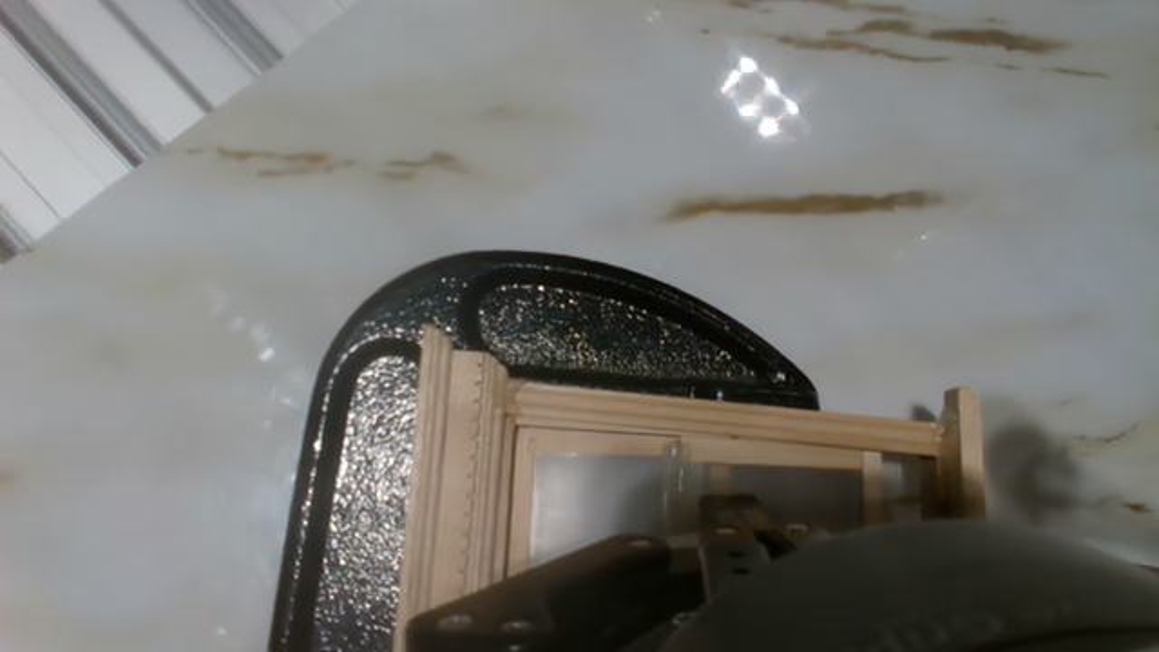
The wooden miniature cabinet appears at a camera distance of 21 centimetres.
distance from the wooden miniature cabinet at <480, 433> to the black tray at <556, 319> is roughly 4 centimetres
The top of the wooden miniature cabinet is 4 centimetres above the table.
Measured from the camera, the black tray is 23 centimetres away.
